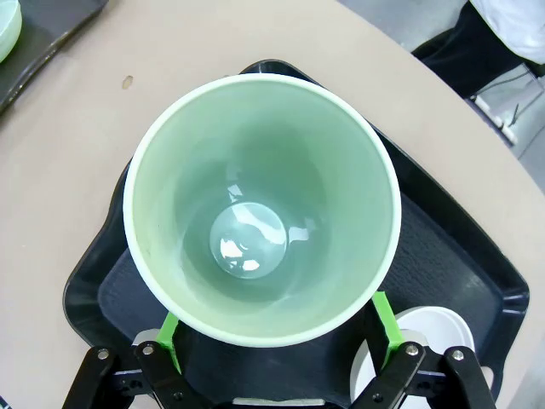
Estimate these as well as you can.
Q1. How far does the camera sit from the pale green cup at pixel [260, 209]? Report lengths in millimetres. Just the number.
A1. 195

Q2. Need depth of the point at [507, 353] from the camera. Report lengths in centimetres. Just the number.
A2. 24.2

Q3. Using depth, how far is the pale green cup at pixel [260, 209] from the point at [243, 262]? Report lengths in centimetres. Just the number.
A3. 3.6

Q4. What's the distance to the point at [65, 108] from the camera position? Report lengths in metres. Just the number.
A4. 0.246

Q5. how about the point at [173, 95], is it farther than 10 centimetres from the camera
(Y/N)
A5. Y

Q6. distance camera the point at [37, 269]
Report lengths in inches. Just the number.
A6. 8.7

